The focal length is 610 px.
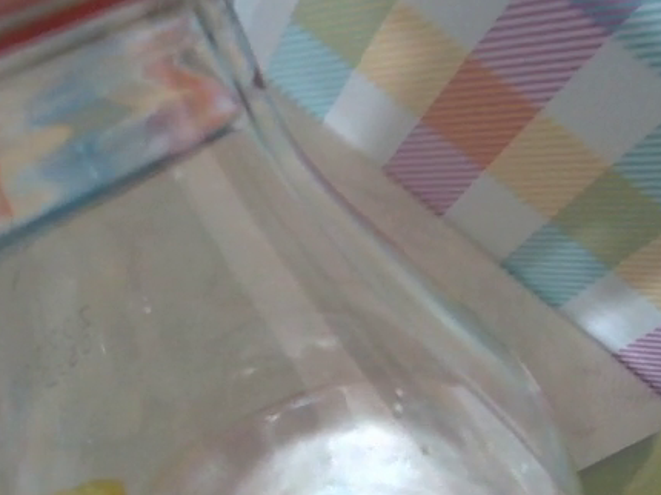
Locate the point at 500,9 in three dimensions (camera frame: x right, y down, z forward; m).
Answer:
(0.152, -0.213, 0.560)

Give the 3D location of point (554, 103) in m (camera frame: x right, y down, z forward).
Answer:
(0.211, -0.135, 0.586)

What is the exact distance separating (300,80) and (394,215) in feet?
0.60

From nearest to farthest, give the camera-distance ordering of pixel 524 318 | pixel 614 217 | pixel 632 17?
pixel 632 17 < pixel 614 217 < pixel 524 318

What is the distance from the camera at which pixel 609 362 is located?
692mm

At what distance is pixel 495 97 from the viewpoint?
23.85 inches

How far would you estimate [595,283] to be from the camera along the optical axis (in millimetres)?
672

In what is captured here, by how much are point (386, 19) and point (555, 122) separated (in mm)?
192

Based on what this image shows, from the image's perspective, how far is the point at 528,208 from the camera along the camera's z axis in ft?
2.16

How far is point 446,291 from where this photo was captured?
637 millimetres

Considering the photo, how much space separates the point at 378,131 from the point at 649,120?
265 millimetres

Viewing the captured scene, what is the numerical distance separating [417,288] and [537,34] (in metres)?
0.26

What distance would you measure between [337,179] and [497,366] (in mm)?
258

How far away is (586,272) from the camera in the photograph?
2.197 feet

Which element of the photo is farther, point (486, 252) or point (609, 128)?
point (486, 252)

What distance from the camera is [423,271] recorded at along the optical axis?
63.8cm

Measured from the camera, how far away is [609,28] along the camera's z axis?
0.53 meters

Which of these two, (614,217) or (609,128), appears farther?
(614,217)

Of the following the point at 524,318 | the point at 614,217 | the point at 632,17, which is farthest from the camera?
the point at 524,318

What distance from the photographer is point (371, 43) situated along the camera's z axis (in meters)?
0.63

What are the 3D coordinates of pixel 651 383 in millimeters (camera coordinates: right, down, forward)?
(381, 162, 713)

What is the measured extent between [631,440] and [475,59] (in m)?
0.43
